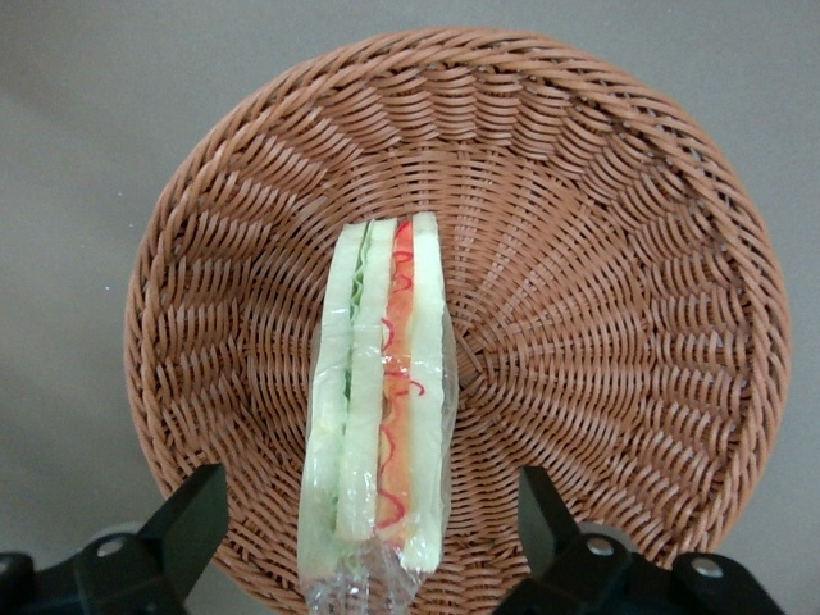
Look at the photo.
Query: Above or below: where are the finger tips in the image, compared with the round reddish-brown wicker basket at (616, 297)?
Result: below
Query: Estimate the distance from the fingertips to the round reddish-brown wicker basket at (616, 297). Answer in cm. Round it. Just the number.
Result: 16
